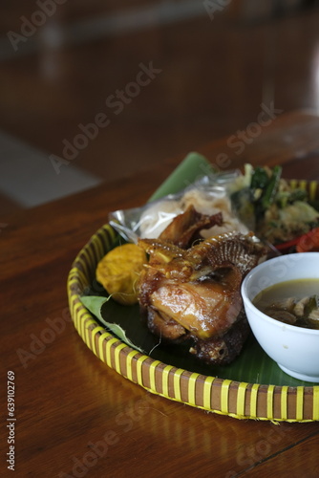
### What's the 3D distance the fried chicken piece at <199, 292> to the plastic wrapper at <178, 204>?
21.1 cm.

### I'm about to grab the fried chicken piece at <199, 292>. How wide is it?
9.7 cm.

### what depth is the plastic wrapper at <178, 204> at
103.7 cm.

